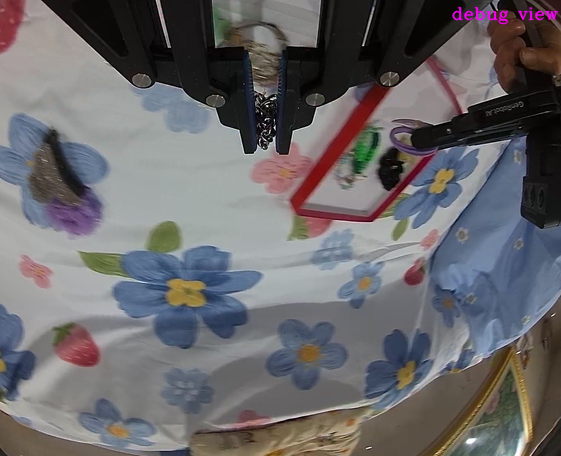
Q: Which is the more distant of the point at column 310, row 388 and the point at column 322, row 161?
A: The point at column 310, row 388 is farther.
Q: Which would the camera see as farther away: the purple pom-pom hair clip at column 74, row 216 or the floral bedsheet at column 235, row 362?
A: It would be the floral bedsheet.
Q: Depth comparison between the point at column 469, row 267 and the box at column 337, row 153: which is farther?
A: I'd go with the point at column 469, row 267.
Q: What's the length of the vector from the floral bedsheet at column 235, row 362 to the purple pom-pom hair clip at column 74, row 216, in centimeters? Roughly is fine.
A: They're about 41 centimetres apart.
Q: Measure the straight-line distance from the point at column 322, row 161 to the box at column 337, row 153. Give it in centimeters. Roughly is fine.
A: That's roughly 3 centimetres.
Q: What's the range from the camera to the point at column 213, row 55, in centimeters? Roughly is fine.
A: 6 centimetres from the camera.
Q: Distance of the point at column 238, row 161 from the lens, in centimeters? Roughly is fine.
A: Looks like 27 centimetres.
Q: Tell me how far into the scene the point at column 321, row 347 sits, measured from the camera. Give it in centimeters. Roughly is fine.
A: That's 50 centimetres.
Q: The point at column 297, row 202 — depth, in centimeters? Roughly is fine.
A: 34 centimetres, roughly.
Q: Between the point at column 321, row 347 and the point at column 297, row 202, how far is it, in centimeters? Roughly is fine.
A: It's about 35 centimetres.
